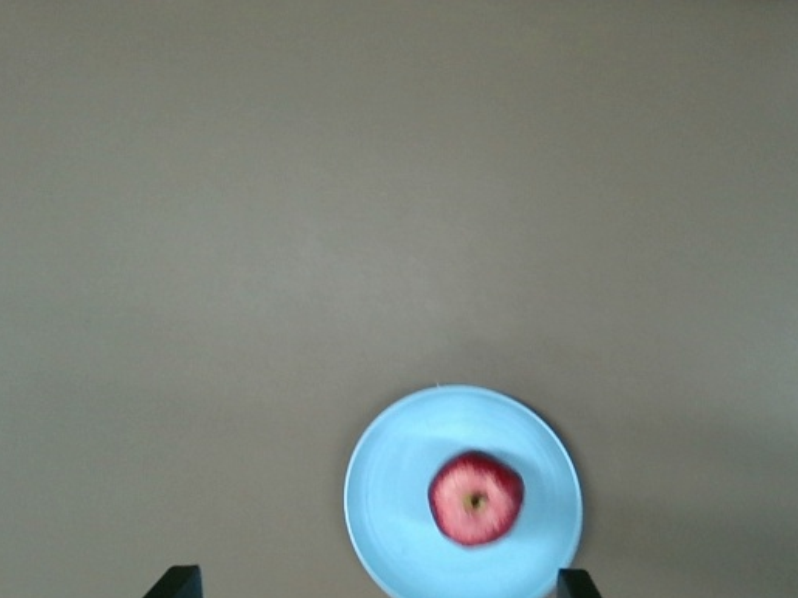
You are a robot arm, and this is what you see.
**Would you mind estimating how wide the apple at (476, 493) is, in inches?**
The physical width of the apple at (476, 493) comes out to 2.7 in.

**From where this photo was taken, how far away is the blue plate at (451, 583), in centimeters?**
The blue plate at (451, 583) lies at roughly 52.1 cm from the camera.

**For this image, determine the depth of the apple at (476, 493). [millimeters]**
In camera coordinates, the apple at (476, 493) has a depth of 444 mm.

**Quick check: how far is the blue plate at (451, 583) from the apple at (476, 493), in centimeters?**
distance from the blue plate at (451, 583) to the apple at (476, 493) is roughly 12.2 cm

